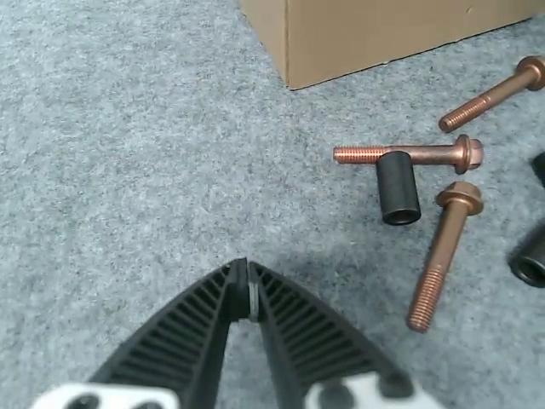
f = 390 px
1. How far off is the bolt seen at [411, 151] from the sleeve seen at [399, 188]?
Approximately 1.0 inches
2. How much distance separates the camera from the point at [349, 256]?
Approximately 6.6 inches
3. From the point at [330, 179], how far is the point at [390, 50]?
Approximately 3.2 inches
4. How far is the sleeve seen at [399, 188] from me, looking through this camera?
Approximately 6.5 inches
5. Looking at this photo, what's the depth of the point at [375, 14]?
Approximately 7.5 inches
